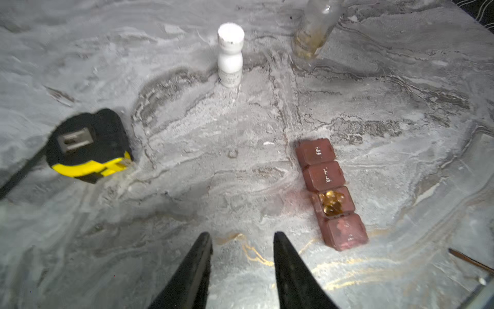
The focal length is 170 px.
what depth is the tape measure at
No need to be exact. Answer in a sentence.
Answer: It's roughly 0.18 meters from the lens.
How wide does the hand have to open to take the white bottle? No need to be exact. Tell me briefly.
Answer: Close to 0.03 meters.
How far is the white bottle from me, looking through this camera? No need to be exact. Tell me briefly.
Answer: Maybe 0.21 meters.
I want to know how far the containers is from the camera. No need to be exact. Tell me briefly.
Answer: Around 0.20 meters.
